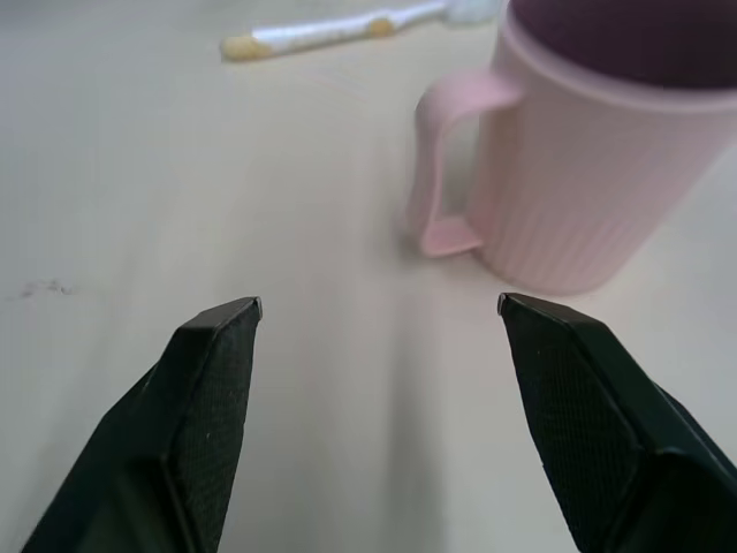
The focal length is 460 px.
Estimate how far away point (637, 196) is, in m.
0.144
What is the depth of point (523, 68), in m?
0.129
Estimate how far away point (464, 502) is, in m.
0.147
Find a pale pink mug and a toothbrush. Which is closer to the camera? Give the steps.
Pale pink mug: pixel (587, 156), depth: about 13.5 cm
Toothbrush: pixel (272, 40), depth: about 30.8 cm
Compare the depths: 13.5 < 30.8
Answer: pale pink mug
